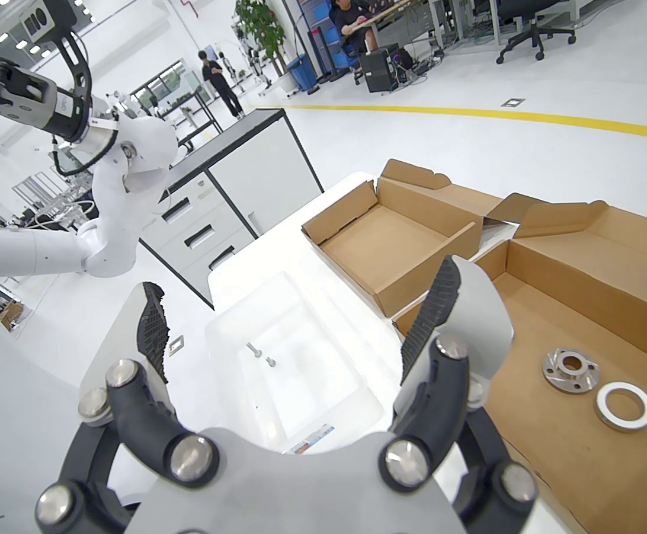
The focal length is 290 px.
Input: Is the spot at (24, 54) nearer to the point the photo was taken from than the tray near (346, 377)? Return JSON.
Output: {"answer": false}
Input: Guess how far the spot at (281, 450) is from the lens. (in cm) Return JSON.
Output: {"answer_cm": 41.7}
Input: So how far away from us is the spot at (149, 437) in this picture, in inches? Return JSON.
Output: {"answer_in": 2.4}
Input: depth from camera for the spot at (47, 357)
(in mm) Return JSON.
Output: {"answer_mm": 2493}
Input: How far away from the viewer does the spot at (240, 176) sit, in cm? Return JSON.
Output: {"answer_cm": 109.5}
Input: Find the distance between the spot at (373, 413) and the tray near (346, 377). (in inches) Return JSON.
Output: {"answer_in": 2.8}
